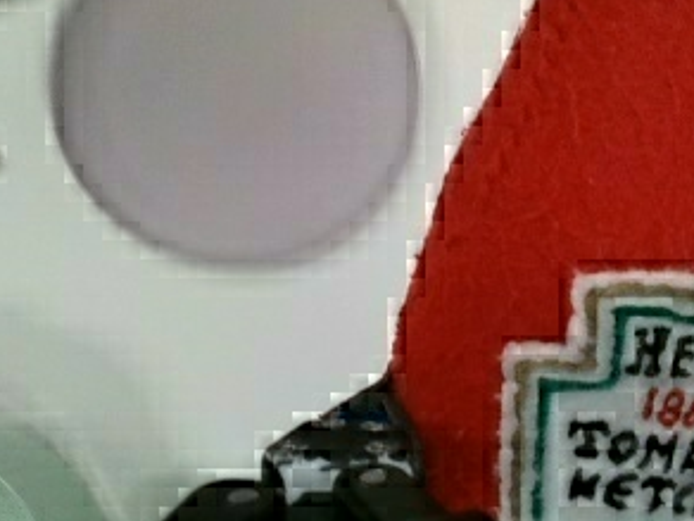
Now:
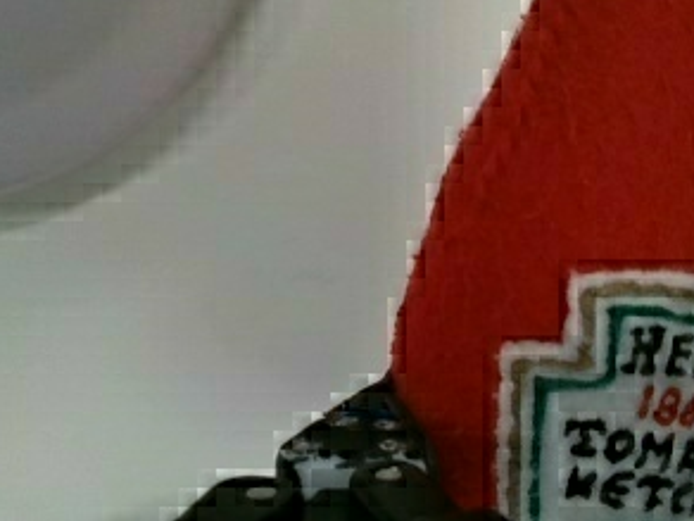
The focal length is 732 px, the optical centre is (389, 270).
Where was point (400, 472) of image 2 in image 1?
on the gripper
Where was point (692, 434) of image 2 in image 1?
moved
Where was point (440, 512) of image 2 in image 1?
on the gripper
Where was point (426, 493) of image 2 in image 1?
on the gripper
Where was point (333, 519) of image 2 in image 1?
on the gripper
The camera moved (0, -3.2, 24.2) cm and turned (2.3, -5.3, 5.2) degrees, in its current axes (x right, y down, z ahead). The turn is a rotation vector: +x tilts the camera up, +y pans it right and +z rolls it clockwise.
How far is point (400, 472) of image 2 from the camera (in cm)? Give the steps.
Match in image 1: it moves with the camera, so can't triangulate
Depth ~ 11.0 cm
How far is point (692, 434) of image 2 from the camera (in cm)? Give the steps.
Match in image 1: it moved, so can't triangulate
Depth ~ 12.7 cm
